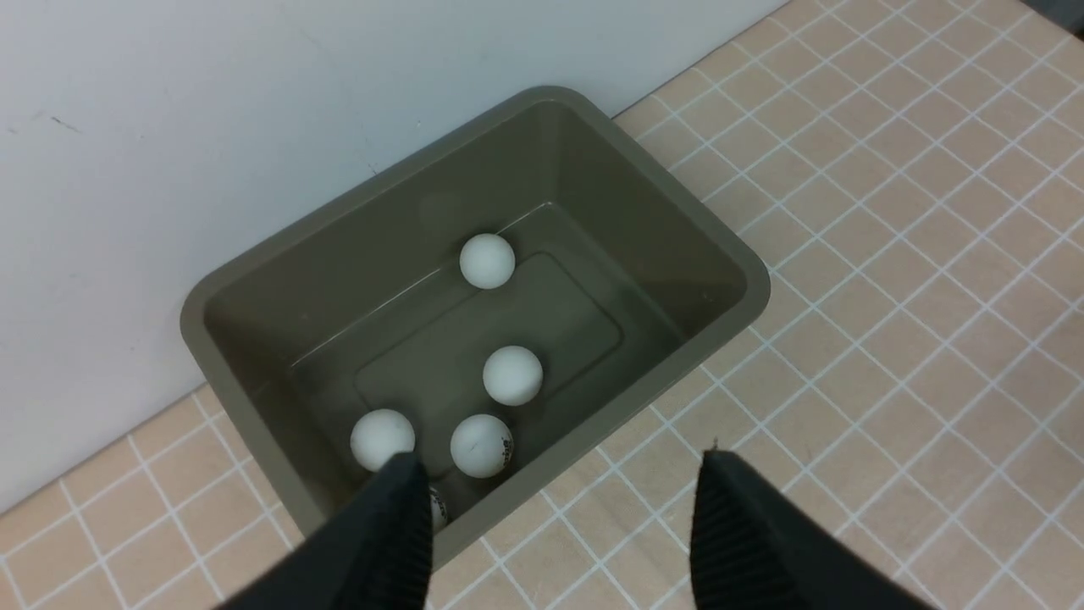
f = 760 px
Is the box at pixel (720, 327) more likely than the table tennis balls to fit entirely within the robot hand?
No
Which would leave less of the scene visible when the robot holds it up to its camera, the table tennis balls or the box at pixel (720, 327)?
The box
